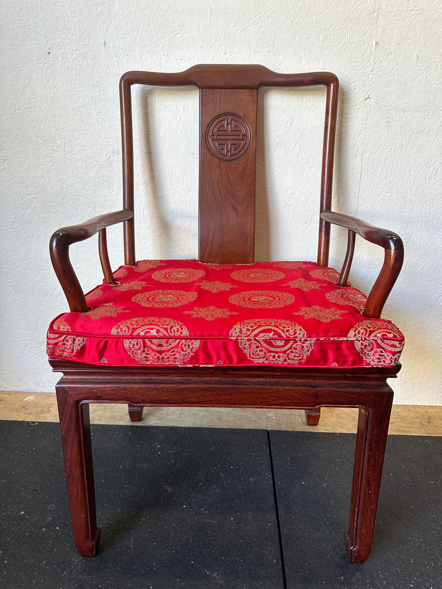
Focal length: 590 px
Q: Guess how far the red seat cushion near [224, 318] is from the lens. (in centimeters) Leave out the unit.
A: 94.8
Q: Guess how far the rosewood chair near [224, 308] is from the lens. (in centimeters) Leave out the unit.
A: 98.7
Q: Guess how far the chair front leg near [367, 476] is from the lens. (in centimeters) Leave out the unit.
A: 98.1
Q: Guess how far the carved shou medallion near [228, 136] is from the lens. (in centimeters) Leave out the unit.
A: 128.0
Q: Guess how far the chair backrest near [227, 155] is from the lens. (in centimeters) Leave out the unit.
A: 128.6
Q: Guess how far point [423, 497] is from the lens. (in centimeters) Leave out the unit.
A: 119.5
